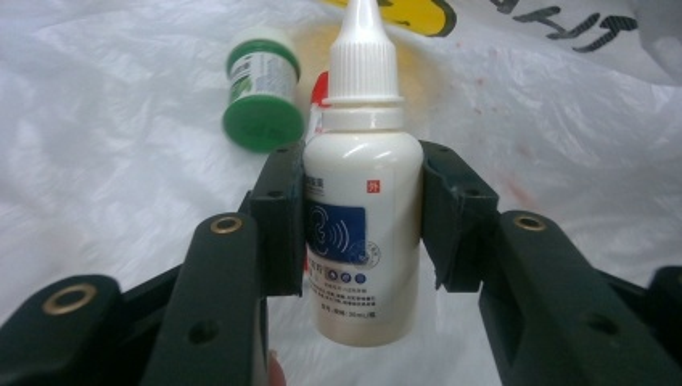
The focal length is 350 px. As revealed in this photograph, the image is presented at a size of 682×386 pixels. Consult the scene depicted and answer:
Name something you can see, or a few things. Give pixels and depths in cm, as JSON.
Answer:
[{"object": "small green-capped jar", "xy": [261, 97], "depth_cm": 16.0}, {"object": "white dropper bottle", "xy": [362, 234], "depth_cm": 8.9}]

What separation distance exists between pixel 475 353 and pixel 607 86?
206mm

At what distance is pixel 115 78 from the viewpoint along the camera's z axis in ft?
0.67

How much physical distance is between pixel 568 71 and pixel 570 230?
12.8 cm

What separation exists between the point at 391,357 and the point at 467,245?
3.21 inches

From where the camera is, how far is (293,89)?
0.581ft

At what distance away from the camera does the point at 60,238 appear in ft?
0.51

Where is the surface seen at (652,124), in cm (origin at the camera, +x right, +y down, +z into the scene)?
(19.4, -4.3, 21.6)

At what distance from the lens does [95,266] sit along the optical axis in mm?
150

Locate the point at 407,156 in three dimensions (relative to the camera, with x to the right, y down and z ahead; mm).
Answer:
(17, -9, 88)

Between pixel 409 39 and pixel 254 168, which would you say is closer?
pixel 254 168

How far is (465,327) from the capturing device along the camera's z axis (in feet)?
0.48

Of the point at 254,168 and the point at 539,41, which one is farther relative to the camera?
the point at 539,41

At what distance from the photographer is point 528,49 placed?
0.25m

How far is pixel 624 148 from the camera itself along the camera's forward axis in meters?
0.20

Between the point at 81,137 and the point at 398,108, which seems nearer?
the point at 398,108

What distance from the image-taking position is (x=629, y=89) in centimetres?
23.2

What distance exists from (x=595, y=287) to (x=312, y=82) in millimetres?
188
